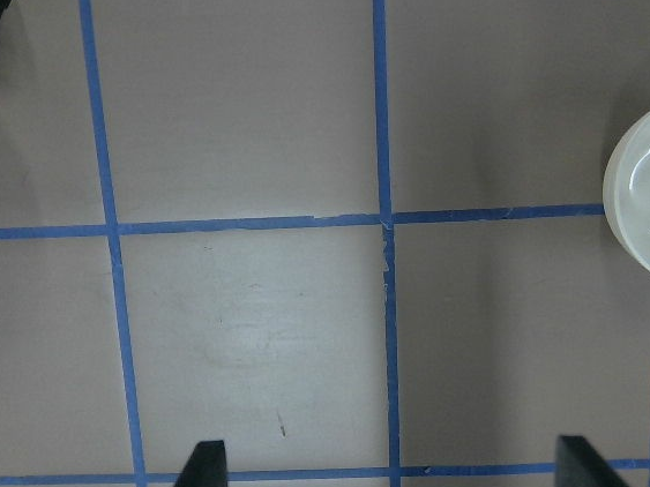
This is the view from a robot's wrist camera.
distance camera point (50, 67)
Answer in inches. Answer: 18.0 in
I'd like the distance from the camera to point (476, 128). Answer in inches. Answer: 17.4 in
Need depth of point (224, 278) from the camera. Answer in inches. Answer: 18.7 in
